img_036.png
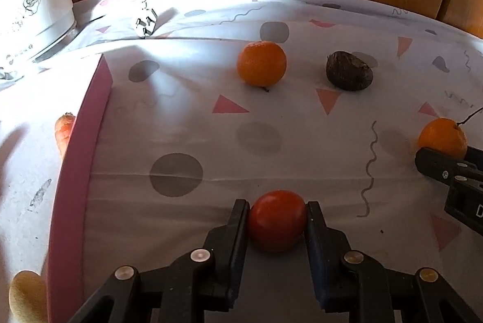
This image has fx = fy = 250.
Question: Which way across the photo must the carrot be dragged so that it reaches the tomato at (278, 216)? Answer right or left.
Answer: right

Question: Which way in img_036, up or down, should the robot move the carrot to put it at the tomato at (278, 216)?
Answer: down

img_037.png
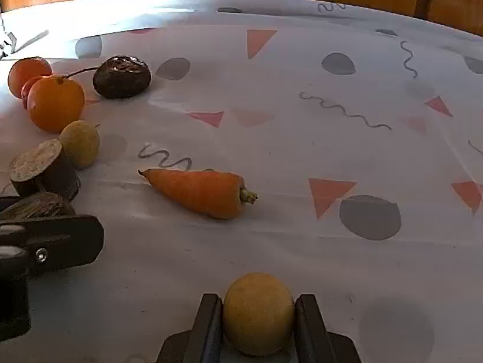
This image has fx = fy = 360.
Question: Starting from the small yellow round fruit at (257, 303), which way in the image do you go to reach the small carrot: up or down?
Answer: up

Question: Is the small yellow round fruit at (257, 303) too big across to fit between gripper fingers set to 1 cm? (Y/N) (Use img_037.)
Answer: Y

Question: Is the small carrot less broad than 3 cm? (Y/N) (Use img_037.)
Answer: Y

